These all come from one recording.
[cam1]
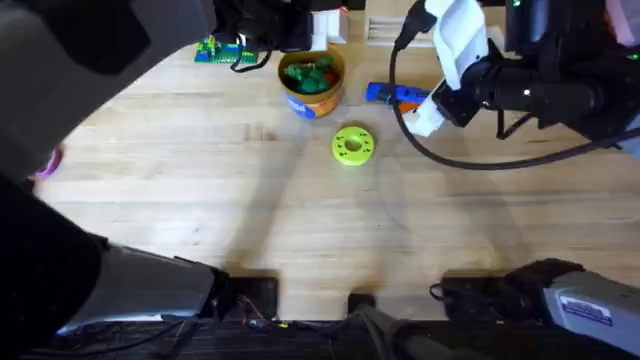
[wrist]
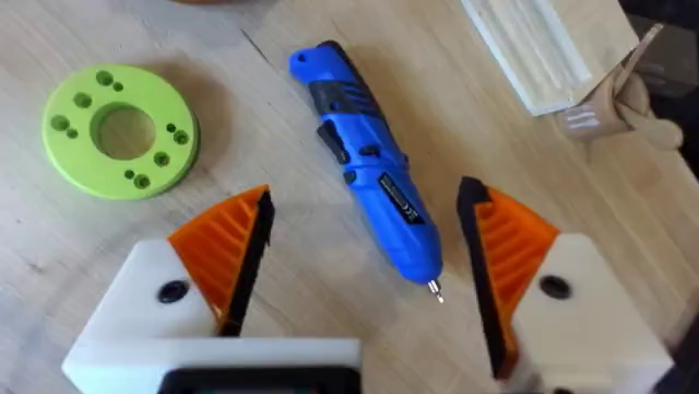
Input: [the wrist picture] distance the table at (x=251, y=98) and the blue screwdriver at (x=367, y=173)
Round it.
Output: Looks like 11 centimeters.
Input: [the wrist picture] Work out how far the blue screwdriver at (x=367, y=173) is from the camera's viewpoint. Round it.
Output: 30 centimeters from the camera.
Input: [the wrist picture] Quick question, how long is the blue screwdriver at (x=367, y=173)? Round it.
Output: Approximately 20 centimeters.
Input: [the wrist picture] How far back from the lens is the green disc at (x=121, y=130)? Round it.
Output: It's roughly 27 centimeters from the lens.
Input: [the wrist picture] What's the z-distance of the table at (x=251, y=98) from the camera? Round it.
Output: Roughly 31 centimeters.
